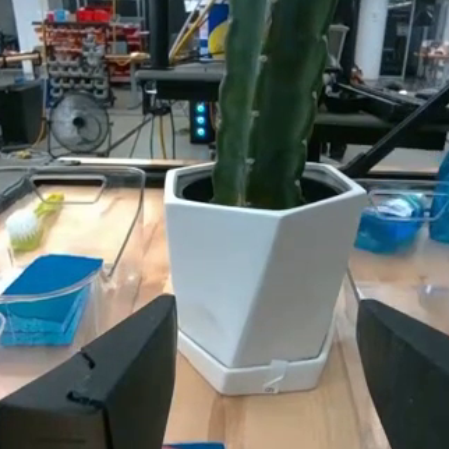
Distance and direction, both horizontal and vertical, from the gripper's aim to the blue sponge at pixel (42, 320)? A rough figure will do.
Left: 6 inches, down: 5 inches.

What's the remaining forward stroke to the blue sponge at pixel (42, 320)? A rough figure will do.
8 inches.

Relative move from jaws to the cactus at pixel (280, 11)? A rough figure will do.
Right: 1 inch, up: 3 inches, forward: 7 inches.

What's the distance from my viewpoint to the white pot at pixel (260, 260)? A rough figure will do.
11 inches.

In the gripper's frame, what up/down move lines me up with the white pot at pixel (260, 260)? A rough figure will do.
The gripper should go 2 inches down.

